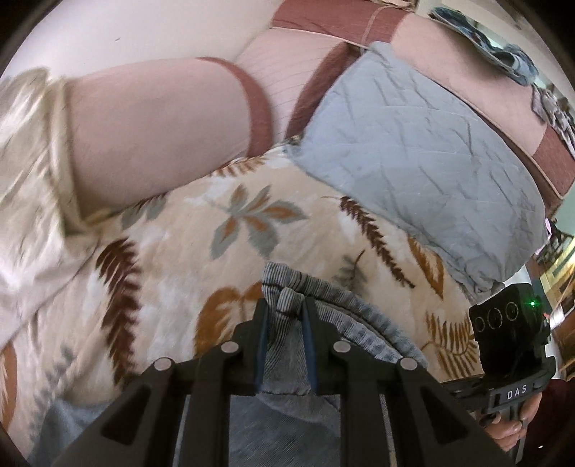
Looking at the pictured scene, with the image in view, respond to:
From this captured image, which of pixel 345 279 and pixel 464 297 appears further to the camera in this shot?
pixel 464 297

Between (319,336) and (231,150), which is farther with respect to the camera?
(231,150)

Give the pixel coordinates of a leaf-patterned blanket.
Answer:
(172, 251)

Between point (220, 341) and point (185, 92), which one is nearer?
point (220, 341)

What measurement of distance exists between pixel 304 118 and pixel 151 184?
0.381 m

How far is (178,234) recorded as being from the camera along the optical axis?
0.263 meters

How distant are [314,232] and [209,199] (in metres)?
0.169

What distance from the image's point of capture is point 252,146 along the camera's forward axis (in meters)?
0.428

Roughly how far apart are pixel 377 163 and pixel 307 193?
161 millimetres

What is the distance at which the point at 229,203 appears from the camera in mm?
329

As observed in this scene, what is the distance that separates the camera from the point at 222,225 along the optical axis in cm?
29.3

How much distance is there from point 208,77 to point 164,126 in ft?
0.468

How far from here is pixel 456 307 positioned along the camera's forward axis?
0.993 ft

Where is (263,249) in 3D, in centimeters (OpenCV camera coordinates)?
(-2.6, 0.3, 28.2)

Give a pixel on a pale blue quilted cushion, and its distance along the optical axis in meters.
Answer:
(413, 151), 0.355 meters

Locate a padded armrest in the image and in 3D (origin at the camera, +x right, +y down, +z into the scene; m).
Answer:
(143, 121), at (-0.204, -0.183, 0.236)

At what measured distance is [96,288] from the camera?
177mm

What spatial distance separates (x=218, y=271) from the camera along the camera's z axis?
243mm

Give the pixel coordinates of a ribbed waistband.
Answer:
[344, 316]

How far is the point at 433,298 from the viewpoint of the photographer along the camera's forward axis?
308 millimetres

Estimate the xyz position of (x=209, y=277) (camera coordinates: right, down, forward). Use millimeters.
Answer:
(-82, 34, 234)
